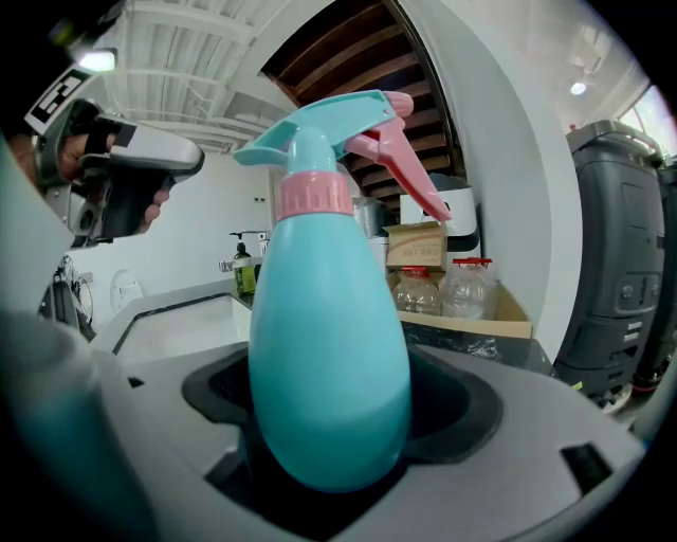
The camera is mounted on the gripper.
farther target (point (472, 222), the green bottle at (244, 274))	Point (472, 222).
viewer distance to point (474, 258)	23.7 inches.
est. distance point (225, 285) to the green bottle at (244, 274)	8.9 inches.
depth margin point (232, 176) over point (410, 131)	27.3 inches.
